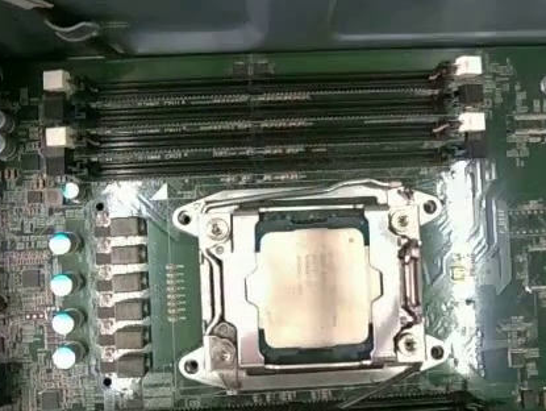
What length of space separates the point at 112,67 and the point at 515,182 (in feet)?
0.534

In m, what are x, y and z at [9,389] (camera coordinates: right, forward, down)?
(-0.099, 0.194, 0.069)

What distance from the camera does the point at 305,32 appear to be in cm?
19.3

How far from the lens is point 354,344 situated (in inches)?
7.58

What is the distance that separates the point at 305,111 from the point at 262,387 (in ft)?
0.349

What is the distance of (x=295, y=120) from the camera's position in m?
0.202

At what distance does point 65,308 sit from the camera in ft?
0.644

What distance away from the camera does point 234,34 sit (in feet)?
0.646

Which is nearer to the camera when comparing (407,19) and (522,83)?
(407,19)

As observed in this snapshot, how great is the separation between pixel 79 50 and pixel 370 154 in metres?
0.116

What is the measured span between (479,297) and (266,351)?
0.280 ft

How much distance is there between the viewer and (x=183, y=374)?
195 millimetres

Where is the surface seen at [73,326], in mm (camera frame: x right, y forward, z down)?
(-72, 188, 44)

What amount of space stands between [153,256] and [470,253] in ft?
0.402

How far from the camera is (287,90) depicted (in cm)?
20.2

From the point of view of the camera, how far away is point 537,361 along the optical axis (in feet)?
0.654

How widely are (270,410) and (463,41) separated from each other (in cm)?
16.0

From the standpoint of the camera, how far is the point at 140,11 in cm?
17.8

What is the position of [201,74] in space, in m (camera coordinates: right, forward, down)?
(-0.027, 0.203, -0.050)
